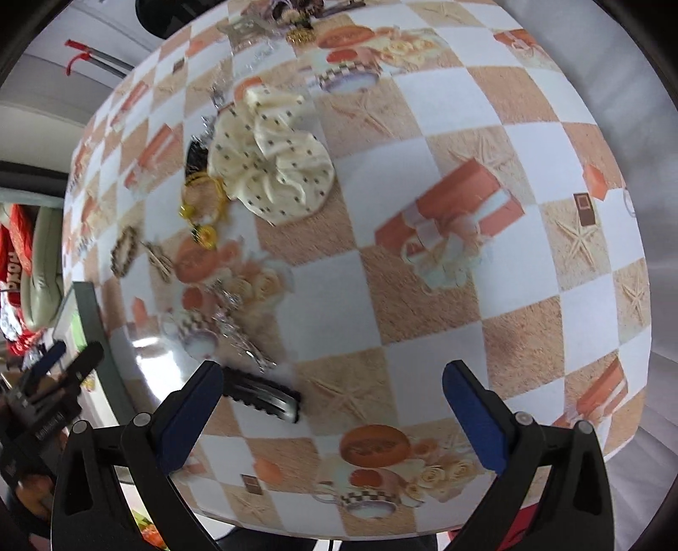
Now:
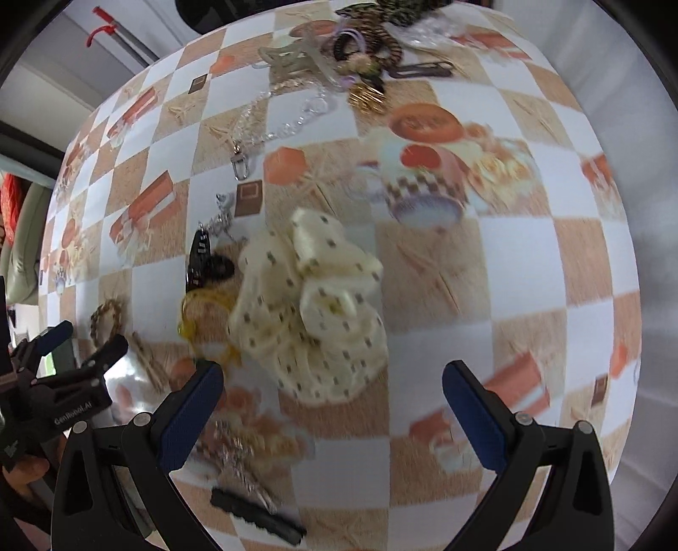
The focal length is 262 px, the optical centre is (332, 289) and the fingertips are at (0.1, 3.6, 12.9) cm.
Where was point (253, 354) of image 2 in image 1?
[227, 177]
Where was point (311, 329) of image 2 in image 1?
[265, 149]
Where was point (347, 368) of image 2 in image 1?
[301, 181]
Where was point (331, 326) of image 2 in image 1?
[277, 142]
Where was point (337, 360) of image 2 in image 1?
[292, 174]
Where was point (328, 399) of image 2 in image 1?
[292, 215]
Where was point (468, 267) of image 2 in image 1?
[391, 105]
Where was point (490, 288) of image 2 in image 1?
[414, 115]
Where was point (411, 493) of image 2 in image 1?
[400, 320]
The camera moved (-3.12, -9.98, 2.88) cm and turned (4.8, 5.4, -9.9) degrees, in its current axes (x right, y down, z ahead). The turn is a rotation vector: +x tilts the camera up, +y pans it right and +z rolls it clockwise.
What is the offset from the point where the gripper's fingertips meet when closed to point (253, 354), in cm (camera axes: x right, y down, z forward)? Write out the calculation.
Same point in image 1: (227, 177)
Lens distortion: too large to triangulate
Depth by eye ~ 11.6 cm
Right of the camera ~ -3.7 cm
Down from the camera ~ 3.0 cm
Offset = (right, down, depth) - fingertips = (-3.7, 3.0, 11.6) - (0.1, 3.6, 12.9) = (-3.8, -0.6, -1.3) cm
If I closed now, would that point be between the fingertips? maybe
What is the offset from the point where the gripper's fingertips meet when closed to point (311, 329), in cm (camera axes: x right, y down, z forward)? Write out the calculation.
Same point in image 1: (265, 149)
Lens distortion: too large to triangulate
Depth by eye ~ 11.6 cm
Right of the camera = (x - centre x) * depth / focal length = (311 - 332) * 11.6 / 262 = -0.9 cm
Down from the camera = (y - centre y) * depth / focal length = (329 - 289) * 11.6 / 262 = 1.8 cm
Offset = (right, down, depth) - fingertips = (-0.9, 1.8, 11.6) - (0.1, 3.6, 12.9) = (-1.0, -1.8, -1.3) cm
If I closed now, would that point be between the fingertips? no
